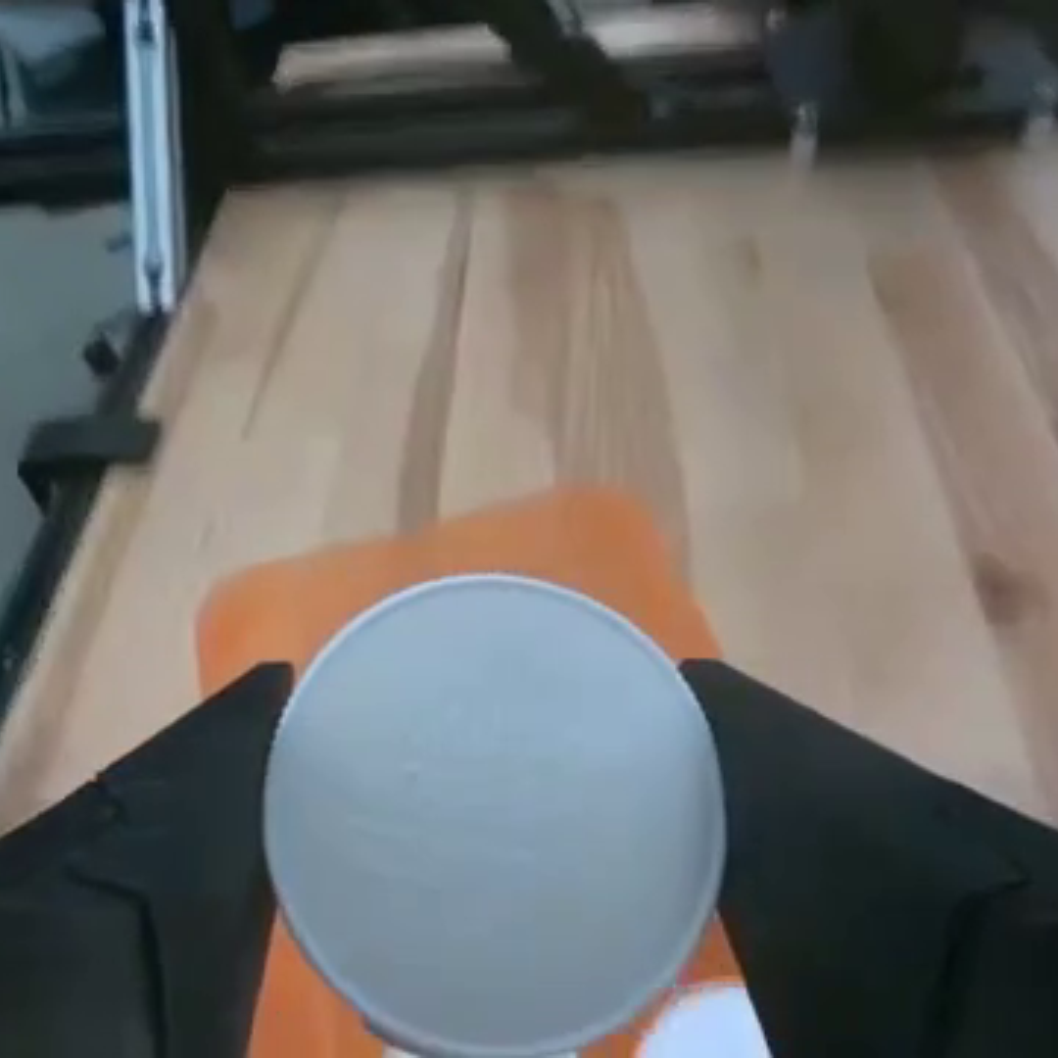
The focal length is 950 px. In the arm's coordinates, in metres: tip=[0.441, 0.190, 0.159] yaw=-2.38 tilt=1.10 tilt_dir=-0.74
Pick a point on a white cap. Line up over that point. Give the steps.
White cap: pixel (495, 818)
Going straight down, the gripper lands at: (488, 694)
Offset right in the image ~ 0.001 m
Offset up in the image ~ -0.021 m
Image right, in the arm's axes = (cos(yaw), sin(yaw)) = (cos(-2.38), sin(-2.38)) = (-0.724, -0.690)
Image up, in the arm's axes = (-sin(yaw), cos(yaw)) = (0.690, -0.724)
Move = offset right * image right + offset up * image up = 0.001 * (-0.724, -0.690) + (-0.021) * (0.690, -0.724) = (-0.015, 0.015) m
Target = tip + move = (0.441, 0.190) + (-0.015, 0.015) = (0.426, 0.205) m
Distance to move = sqrt((-0.015)**2 + 0.015**2) = 0.021 m
Lined up to begin with (within 0.02 m)? 0.021 >= 0.02, so no
